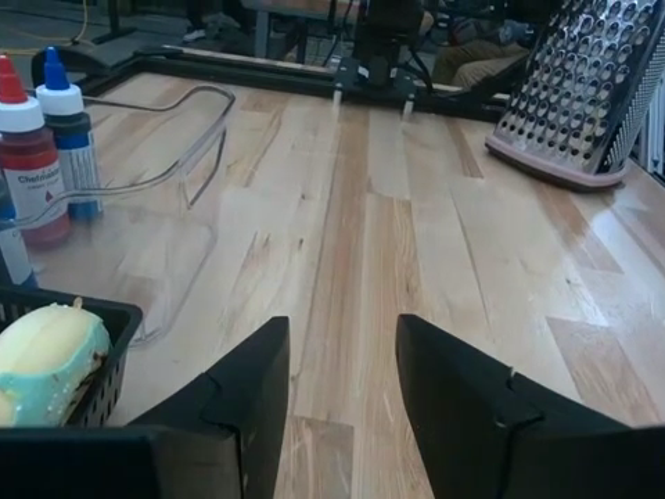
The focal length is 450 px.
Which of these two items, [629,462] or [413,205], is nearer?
[629,462]

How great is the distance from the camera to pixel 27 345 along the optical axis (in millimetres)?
141

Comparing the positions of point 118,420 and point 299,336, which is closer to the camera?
point 118,420

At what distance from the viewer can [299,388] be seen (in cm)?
24.2

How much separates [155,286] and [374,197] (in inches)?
9.09

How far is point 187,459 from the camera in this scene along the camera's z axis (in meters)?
0.038

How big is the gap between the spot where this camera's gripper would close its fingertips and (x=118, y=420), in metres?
0.158

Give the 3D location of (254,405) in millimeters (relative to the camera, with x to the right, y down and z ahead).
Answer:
(-11, 22, 63)

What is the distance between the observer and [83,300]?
0.650 feet

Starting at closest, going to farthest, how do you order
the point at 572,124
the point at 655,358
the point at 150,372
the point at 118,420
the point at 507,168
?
the point at 118,420 < the point at 150,372 < the point at 655,358 < the point at 572,124 < the point at 507,168

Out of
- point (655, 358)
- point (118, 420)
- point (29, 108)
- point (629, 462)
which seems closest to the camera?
point (629, 462)

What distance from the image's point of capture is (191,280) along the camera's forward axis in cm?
30.3

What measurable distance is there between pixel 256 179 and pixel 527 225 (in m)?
0.264

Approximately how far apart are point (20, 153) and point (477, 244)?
0.347 m

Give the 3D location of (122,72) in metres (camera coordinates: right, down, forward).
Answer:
(-0.310, -0.261, 0.645)

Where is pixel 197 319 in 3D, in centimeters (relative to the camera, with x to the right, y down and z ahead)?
(-8.4, 4.3, 27.3)

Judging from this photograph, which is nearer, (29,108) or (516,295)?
(29,108)

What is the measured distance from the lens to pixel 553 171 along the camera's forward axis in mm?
515

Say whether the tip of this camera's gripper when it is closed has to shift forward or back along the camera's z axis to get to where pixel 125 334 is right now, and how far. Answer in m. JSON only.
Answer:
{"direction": "forward", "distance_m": 0.078}

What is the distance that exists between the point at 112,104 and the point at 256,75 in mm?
234

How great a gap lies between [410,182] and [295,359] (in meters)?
0.283

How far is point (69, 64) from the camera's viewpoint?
577 mm

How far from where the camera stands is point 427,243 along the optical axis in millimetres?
386

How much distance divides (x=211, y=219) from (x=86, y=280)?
11.2cm

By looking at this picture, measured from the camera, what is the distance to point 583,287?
1.194 ft

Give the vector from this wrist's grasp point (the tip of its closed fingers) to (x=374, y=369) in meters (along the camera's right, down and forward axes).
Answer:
(0.020, 0.050, 0.152)

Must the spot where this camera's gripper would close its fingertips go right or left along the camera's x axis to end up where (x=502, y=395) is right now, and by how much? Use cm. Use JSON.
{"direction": "right", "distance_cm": 2.1}
